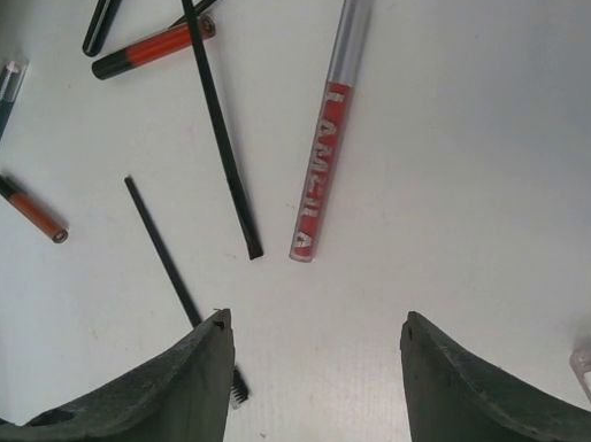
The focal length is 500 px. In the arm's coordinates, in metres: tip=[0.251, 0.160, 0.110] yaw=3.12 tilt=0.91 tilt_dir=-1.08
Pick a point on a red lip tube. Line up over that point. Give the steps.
Red lip tube: pixel (353, 22)
Spot straight below the gripper: (435, 272)
Gap right in the image ≈ -0.044 m
Gap up in the image ≈ 0.121 m
Image right, in the arm's axes = (cos(yaw), sin(yaw)) = (cos(3.12), sin(3.12)) = (-1.000, 0.022)
Image up, in the arm's axes = (-sin(yaw), cos(yaw)) = (-0.022, -1.000)
Move = gap right * image right + gap up * image up = -0.044 * (-1.000, 0.022) + 0.121 * (-0.022, -1.000) = (0.041, -0.122) m
Goal = tip + move = (0.251, 0.160) + (0.041, -0.122) = (0.292, 0.038) m
Distance to move = sqrt(0.041^2 + (-0.122)^2) = 0.129 m
Lined up already (within 0.02 m)? 0.129 >= 0.02, so no
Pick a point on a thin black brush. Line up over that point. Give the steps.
Thin black brush: pixel (187, 303)
Spot straight below the gripper: (435, 272)
Gap right in the image ≈ -0.165 m
Gap up in the image ≈ -0.034 m
Image right, in the arm's axes = (cos(yaw), sin(yaw)) = (cos(3.12), sin(3.12)) = (-1.000, 0.022)
Image up, in the arm's axes = (-sin(yaw), cos(yaw)) = (-0.022, -1.000)
Move = gap right * image right + gap up * image up = -0.165 * (-1.000, 0.022) + (-0.034) * (-0.022, -1.000) = (0.166, 0.030) m
Goal = tip + move = (0.251, 0.160) + (0.166, 0.030) = (0.417, 0.190) m
Distance to move = sqrt(0.166^2 + 0.030^2) = 0.169 m
Lined up already (within 0.02 m)? 0.169 >= 0.02, so no
